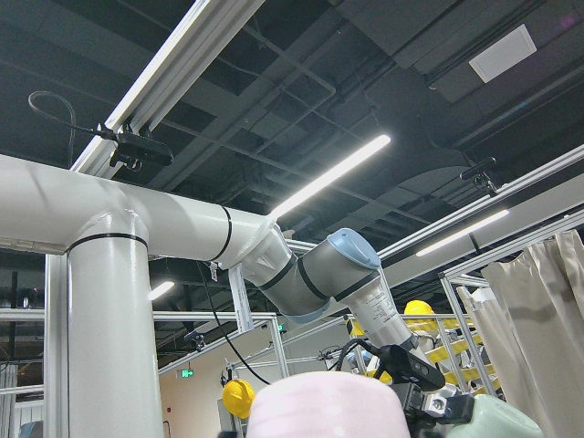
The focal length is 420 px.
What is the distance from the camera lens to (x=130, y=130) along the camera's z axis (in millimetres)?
692

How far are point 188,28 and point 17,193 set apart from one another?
32.6 cm

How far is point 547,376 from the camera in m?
1.760

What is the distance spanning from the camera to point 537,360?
179.1 centimetres

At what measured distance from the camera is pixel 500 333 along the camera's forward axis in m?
2.205

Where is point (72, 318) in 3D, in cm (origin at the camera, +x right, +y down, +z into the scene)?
(-32.3, 14.7, 61.8)

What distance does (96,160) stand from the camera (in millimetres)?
752

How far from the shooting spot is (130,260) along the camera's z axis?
26.10 inches

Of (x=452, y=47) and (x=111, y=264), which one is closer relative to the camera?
(x=111, y=264)

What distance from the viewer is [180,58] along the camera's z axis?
609mm

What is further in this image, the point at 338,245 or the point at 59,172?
the point at 338,245

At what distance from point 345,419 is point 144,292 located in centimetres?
52.2

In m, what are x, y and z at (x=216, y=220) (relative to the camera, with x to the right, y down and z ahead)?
(-0.151, 0.005, 0.832)

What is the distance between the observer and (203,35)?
58.3cm

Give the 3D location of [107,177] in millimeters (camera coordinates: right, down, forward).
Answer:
(-348, -75, 790)

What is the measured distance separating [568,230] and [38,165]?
191.4cm

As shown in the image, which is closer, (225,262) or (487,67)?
(225,262)

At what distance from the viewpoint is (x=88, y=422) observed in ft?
1.827

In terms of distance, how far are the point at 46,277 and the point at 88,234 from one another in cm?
20.4

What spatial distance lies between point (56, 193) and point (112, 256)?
0.122 m

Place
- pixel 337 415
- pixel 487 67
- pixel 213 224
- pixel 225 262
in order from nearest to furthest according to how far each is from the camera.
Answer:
pixel 337 415 → pixel 213 224 → pixel 225 262 → pixel 487 67

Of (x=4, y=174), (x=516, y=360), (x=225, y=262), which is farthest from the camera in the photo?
(x=516, y=360)
